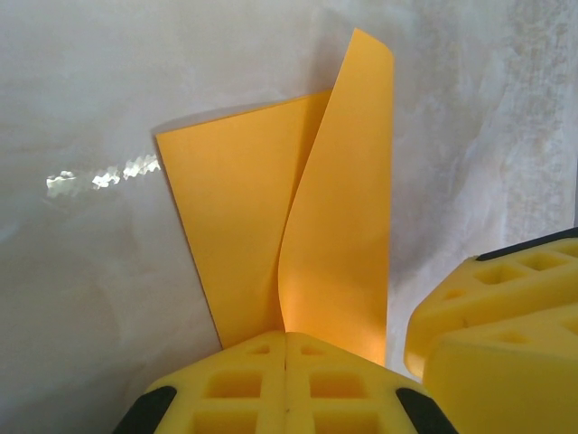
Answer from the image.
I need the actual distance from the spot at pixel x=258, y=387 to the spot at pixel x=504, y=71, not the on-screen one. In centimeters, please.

About 21.6cm, straight-line.

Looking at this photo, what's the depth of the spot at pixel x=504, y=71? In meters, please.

0.198m, roughly.

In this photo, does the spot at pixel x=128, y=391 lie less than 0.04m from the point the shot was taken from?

No.

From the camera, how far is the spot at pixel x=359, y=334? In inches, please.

Somewhere near 4.8in.

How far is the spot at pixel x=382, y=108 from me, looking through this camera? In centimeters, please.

Somewhere near 11.7cm.

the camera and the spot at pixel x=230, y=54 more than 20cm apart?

No.

